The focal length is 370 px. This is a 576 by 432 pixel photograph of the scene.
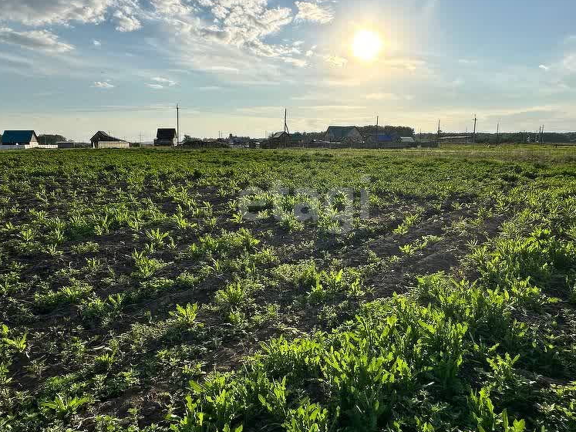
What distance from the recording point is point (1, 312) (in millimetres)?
6036

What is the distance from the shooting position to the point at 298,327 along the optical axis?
17.4 feet

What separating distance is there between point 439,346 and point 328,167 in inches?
838

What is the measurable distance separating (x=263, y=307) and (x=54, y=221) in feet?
23.4

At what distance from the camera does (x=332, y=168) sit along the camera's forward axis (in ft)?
79.6

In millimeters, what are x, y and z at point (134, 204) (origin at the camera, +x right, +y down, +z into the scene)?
(-5055, -404, 12700)

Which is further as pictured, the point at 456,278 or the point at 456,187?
the point at 456,187

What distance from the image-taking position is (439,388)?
11.6 feet

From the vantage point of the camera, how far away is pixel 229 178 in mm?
18873

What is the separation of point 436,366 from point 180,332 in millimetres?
3391

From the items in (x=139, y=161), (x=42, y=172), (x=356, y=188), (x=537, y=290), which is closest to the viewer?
(x=537, y=290)

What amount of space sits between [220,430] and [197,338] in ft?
6.27

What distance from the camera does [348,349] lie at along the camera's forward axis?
4125mm

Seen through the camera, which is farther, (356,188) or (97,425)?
(356,188)

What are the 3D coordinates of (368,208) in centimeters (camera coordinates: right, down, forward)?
(271, -25, 1237)

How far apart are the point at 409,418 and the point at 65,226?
31.4 ft

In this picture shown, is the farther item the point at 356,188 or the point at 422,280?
the point at 356,188

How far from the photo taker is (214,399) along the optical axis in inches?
143

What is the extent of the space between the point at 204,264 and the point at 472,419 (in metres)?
5.62

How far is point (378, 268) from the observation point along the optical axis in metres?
7.30

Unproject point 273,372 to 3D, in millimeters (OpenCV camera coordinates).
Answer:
(-144, 1682, 4109)

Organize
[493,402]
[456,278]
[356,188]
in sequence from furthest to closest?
[356,188]
[456,278]
[493,402]

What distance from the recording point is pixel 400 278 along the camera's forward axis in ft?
22.2
